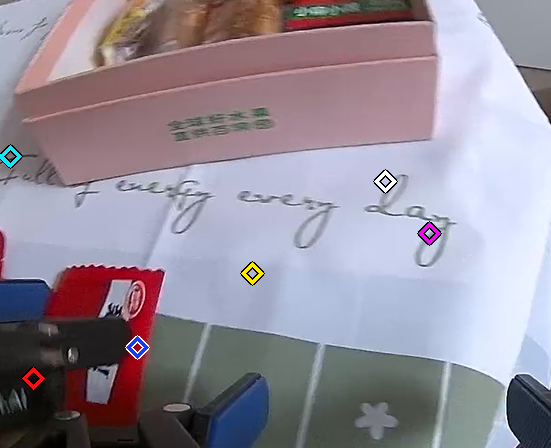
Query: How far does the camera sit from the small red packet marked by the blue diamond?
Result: around 7.8 inches
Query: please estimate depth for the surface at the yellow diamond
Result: around 8.3 inches
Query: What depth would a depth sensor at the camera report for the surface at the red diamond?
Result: around 5.3 inches
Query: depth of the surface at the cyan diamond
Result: around 11.9 inches
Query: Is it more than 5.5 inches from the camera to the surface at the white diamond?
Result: yep
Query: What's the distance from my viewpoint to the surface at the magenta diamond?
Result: around 8.0 inches
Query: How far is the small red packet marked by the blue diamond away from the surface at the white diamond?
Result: around 5.1 inches
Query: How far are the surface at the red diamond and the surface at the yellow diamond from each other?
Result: around 4.1 inches
